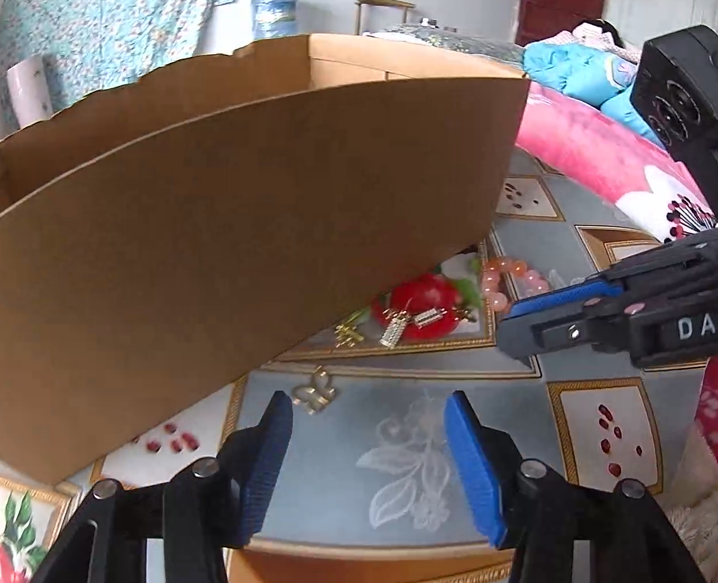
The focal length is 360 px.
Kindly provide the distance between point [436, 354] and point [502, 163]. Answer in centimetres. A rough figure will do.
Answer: ~11 cm.
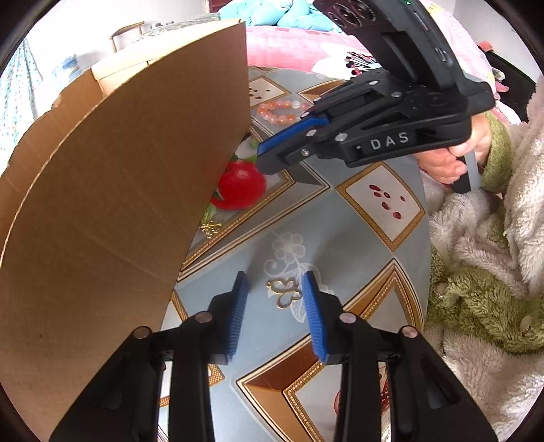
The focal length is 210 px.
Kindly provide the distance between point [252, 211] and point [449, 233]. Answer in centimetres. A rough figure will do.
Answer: ~22 cm.
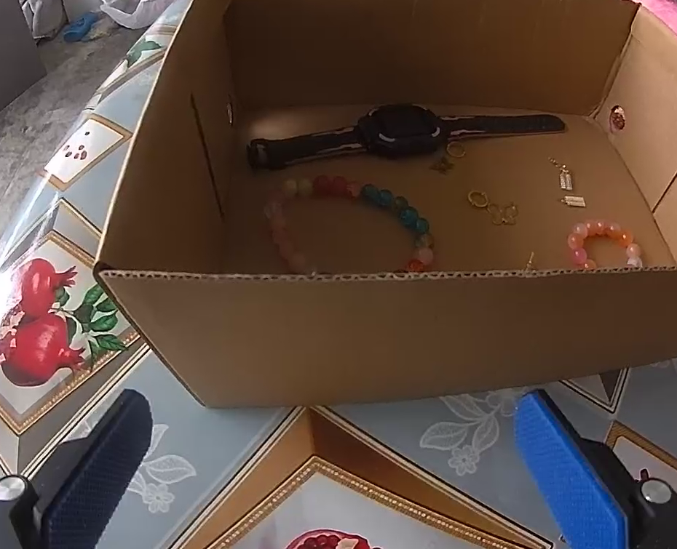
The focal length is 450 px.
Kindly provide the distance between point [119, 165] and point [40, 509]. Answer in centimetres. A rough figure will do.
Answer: ~26 cm.
